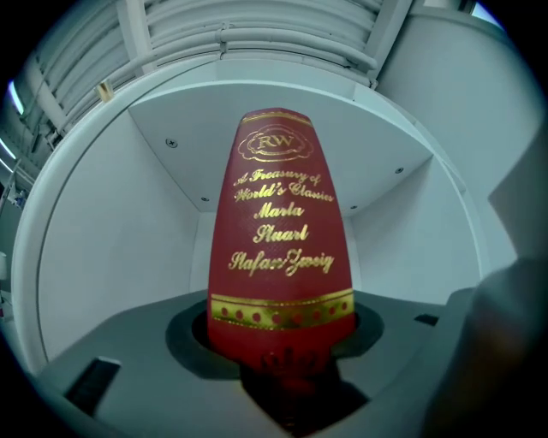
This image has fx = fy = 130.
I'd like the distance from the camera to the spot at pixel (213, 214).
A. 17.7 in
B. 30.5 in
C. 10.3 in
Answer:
C. 10.3 in
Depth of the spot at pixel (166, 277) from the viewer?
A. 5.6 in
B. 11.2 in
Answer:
A. 5.6 in
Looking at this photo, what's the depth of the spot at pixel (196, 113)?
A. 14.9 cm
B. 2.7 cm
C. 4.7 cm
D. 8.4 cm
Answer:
D. 8.4 cm
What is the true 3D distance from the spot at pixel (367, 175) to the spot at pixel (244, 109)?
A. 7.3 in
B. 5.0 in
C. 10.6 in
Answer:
A. 7.3 in
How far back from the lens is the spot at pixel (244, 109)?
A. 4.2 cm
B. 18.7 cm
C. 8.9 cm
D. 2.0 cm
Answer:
C. 8.9 cm
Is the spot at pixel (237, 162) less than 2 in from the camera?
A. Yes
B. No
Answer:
B. No
